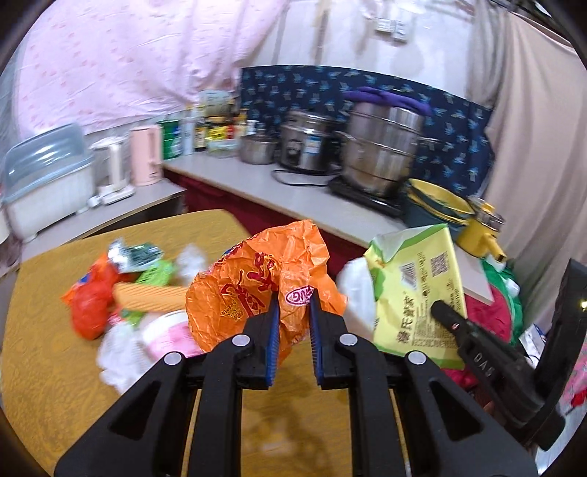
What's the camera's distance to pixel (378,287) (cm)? 20.6 centimeters
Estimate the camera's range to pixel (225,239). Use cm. 51.2 centimeters
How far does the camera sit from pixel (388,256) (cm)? 23.3 centimeters
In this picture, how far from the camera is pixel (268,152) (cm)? 93.6 centimeters
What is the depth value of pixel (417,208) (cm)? 59.0 centimeters
